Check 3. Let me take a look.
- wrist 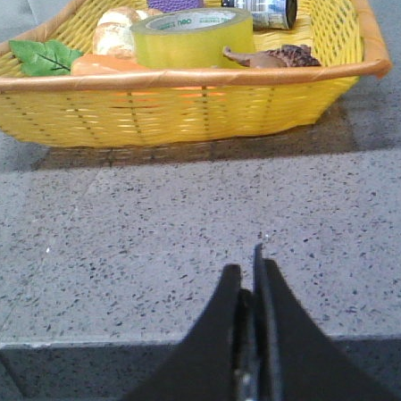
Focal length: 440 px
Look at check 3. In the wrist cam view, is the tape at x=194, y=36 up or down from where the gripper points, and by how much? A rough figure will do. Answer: 5 centimeters up
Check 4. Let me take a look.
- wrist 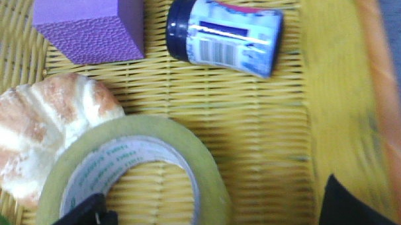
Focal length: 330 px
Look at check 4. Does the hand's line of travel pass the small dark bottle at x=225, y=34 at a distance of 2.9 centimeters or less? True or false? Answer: false
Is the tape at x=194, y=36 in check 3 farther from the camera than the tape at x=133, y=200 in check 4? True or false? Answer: true
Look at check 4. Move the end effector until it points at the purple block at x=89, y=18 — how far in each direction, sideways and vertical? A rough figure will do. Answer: 8 centimeters to the left, 6 centimeters up
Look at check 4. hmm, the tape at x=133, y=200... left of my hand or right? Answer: left
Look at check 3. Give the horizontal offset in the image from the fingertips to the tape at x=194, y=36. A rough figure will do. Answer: 4 centimeters to the left
